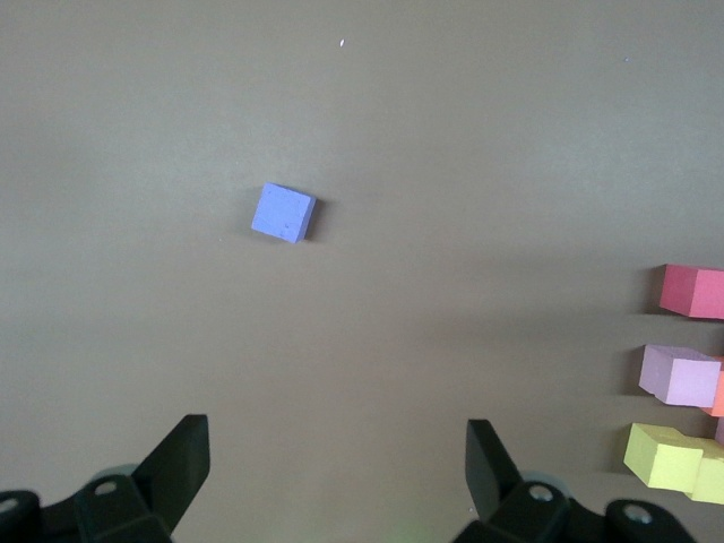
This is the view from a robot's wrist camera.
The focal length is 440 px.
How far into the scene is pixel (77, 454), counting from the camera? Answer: approx. 66.8 centimeters
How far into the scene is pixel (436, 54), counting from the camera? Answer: approx. 55.8 centimeters
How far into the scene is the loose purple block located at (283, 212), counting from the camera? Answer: approx. 53.6 centimeters
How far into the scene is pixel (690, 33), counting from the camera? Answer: approx. 54.3 centimeters
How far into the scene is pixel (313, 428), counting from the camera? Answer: approx. 64.7 centimeters
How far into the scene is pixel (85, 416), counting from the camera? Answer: approx. 65.7 centimeters
